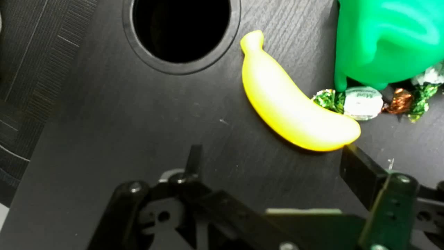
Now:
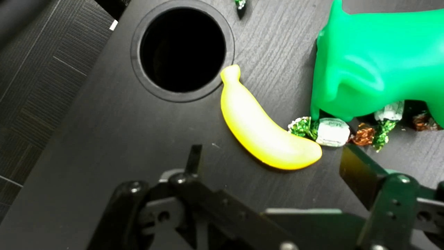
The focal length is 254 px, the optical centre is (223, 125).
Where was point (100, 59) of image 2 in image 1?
[90, 29]
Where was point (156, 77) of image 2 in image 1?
[155, 47]
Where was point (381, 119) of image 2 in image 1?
[421, 83]
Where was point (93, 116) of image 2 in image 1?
[88, 95]
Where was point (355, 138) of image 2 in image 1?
[390, 107]
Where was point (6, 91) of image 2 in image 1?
[17, 74]
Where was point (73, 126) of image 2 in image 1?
[68, 107]
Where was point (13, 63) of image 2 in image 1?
[20, 45]
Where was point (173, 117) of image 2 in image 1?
[175, 91]
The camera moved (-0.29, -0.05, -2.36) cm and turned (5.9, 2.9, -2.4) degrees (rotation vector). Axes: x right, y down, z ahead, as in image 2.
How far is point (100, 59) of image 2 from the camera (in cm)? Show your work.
In image 1: (90, 29)
Lens distortion: small
Corrected for the turn = (90, 29) rotated by (-5.9, -2.9, 2.4) degrees = (82, 50)
Disparity in x = 82 − 100 = -18 px
Pixels from centre = 82 − 223 = -141 px
Depth = (focal length × move right − pixels from centre × move ahead) / disparity = (254 × (-0.29) − (-141) × (-2.36)) / (-18) = (-73.66 − 332.76) / (-18) = -406.42 / (-18) = 22.6 cm
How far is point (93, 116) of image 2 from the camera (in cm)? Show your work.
In image 1: (88, 95)
Lens distortion: small
Corrected for the turn = (88, 95) rotated by (-5.9, -2.9, 2.4) degrees = (73, 115)
Disparity in x = 73 − 93 = -20 px
Pixels from centre = 73 − 223 = -150 px
Depth = (focal length × move right − pixels from centre × move ahead) / disparity = (254 × (-0.29) − (-150) × (-2.36)) / (-20) = (-73.66 − 354) / (-20) = -427.66 / (-20) = 21.4 cm
